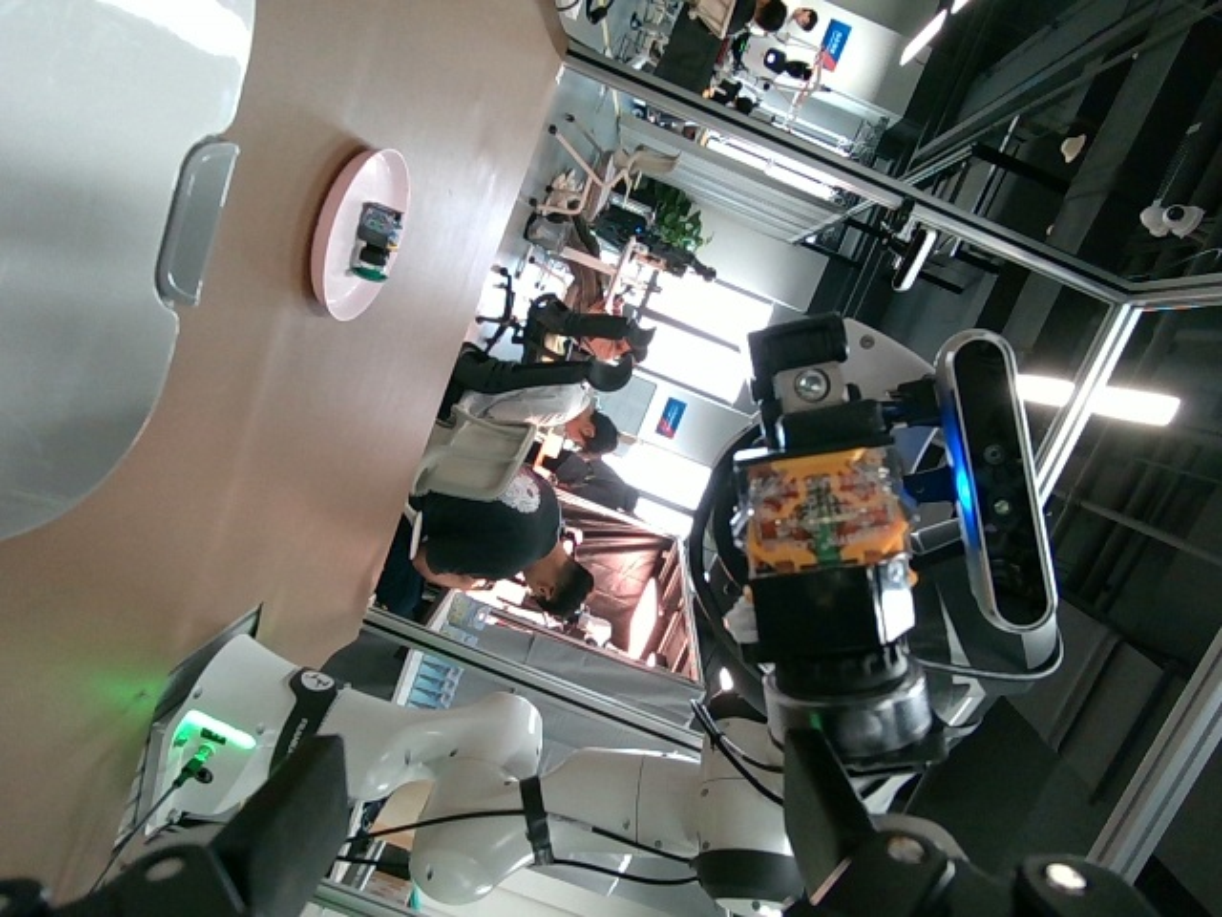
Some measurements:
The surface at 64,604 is 0.0 cm above the work surface.
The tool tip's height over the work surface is 34.8 cm.
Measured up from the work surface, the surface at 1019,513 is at 47.5 cm.
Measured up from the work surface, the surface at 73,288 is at 15.8 cm.
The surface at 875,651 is 42.6 cm above the work surface.
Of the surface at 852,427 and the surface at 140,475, the surface at 852,427 is higher.
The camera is 33.2 cm above the work surface.
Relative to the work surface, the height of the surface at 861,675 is 42.5 cm.
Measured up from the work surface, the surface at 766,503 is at 38.2 cm.
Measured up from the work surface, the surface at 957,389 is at 44.1 cm.
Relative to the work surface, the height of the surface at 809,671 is 41.2 cm.
